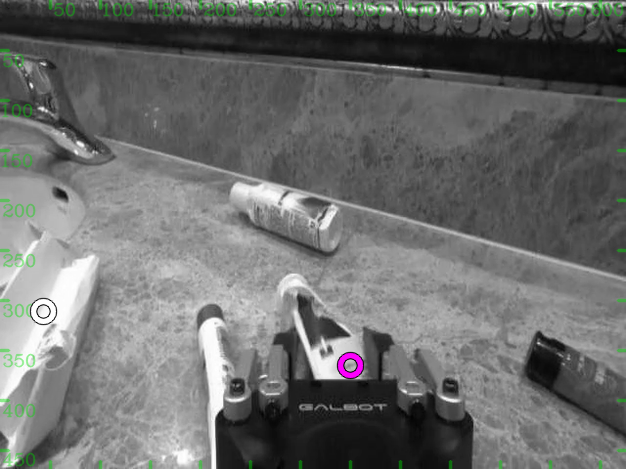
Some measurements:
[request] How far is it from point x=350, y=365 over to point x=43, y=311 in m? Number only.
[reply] 0.238
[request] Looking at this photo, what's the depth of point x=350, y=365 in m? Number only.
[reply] 0.192
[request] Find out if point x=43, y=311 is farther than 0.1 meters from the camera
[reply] yes
